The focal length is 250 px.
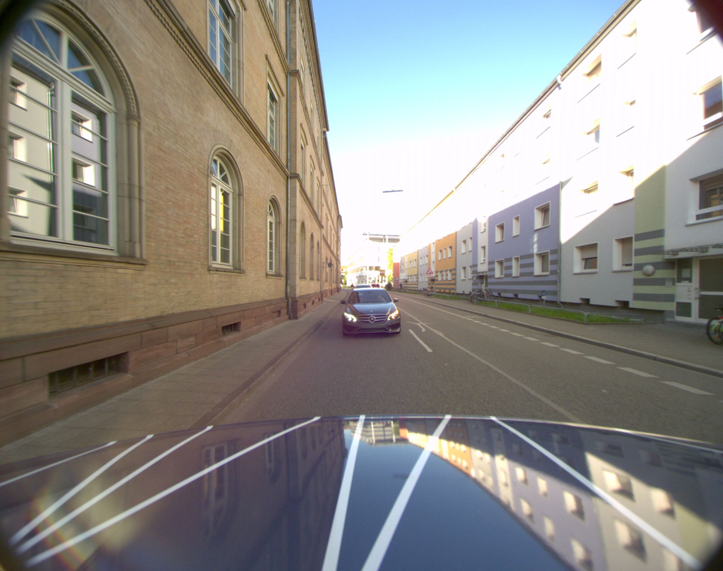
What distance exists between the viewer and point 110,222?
11.4 ft

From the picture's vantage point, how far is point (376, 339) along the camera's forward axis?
25.8ft

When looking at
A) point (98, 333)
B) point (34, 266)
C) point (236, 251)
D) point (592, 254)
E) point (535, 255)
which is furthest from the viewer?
point (535, 255)

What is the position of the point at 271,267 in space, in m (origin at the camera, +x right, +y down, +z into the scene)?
(-3.41, -0.78, 9.52)

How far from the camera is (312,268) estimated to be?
15834 millimetres

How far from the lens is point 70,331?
9.44 feet

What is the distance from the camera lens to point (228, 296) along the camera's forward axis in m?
6.14

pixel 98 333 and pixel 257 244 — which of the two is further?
pixel 257 244

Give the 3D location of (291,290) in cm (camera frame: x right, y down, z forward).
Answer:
(-294, 8, 1043)

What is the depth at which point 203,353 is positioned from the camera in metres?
5.04

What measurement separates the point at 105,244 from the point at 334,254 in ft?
112

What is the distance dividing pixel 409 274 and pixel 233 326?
45.9m

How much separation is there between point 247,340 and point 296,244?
5.02 meters

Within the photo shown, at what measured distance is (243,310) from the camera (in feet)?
22.5

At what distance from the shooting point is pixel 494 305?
1692 cm

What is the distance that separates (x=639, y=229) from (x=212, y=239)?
14.3 metres

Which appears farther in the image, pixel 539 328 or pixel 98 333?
pixel 539 328

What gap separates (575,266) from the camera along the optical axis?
12339 millimetres

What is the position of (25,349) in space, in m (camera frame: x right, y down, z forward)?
(-3.31, 0.60, 2.49)

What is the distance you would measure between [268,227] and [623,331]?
12939 mm

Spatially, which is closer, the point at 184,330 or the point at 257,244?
the point at 184,330

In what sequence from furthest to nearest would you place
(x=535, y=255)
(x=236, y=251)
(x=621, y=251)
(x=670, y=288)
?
(x=535, y=255) → (x=621, y=251) → (x=670, y=288) → (x=236, y=251)

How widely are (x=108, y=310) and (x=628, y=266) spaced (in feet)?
51.0
